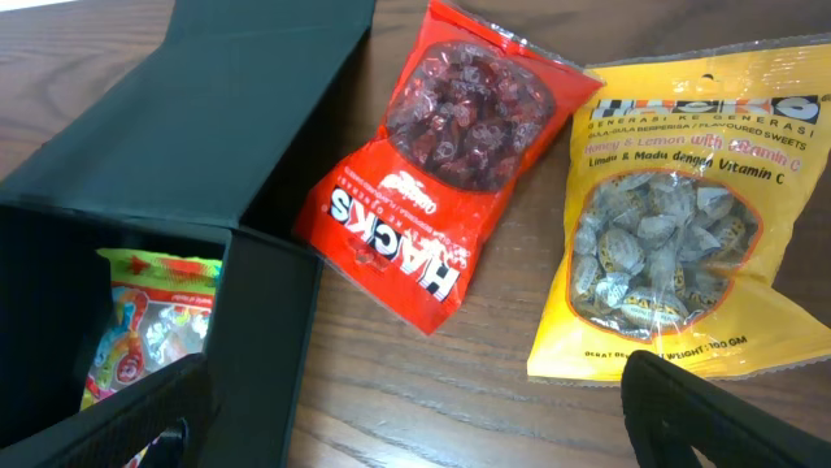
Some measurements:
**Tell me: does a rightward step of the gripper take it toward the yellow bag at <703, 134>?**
yes

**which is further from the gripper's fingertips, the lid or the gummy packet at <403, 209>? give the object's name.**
the lid

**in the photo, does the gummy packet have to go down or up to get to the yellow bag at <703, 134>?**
up

